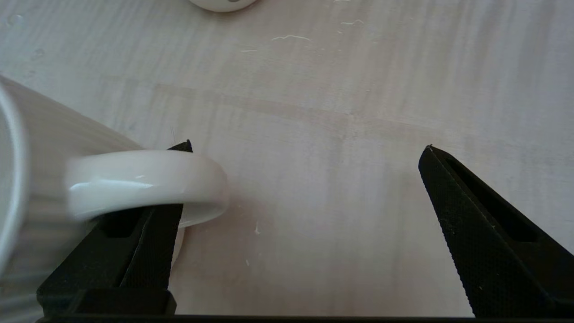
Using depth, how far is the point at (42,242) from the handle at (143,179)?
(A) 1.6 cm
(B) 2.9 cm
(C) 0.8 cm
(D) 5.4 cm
B
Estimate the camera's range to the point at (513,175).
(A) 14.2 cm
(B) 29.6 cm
A
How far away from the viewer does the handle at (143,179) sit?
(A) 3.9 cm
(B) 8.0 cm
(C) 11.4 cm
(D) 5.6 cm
B
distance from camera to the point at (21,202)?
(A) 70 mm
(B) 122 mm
A
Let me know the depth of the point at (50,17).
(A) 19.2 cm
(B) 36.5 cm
A
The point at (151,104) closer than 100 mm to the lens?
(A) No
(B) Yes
A
